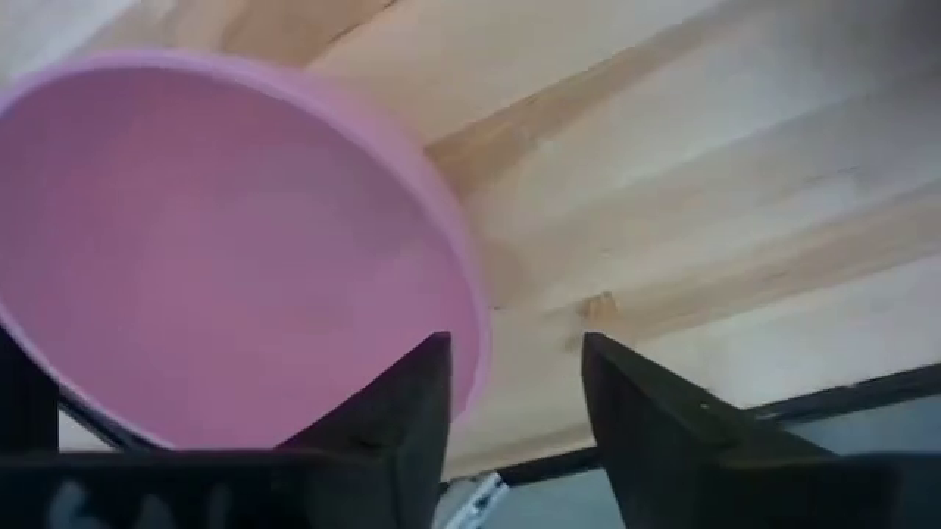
<question>I'd like the distance from the camera to the pink bowl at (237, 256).
[1] 113 millimeters
[2] 376 millimeters
[3] 687 millimeters
[4] 206 millimeters</question>
<answer>4</answer>
<question>Left or right of the gripper: the pink bowl?
[1] right
[2] left</question>
<answer>2</answer>
